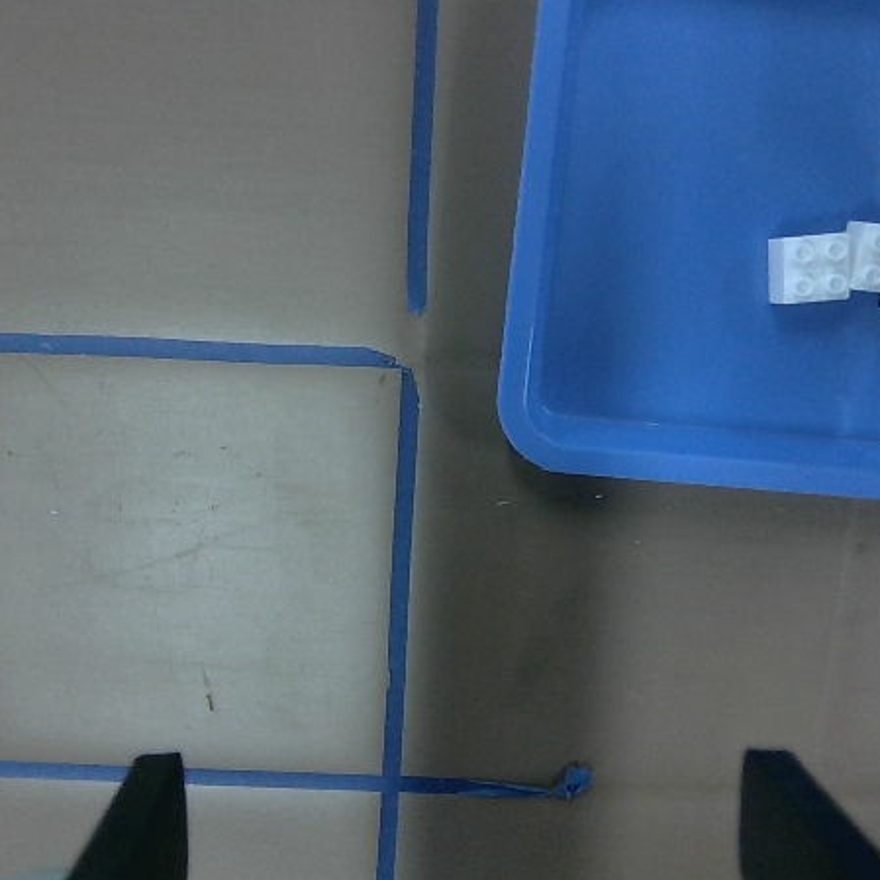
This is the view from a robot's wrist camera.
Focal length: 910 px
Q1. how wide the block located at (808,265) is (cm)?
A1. Approx. 3.6cm.

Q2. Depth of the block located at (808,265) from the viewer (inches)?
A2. Approx. 17.2in.

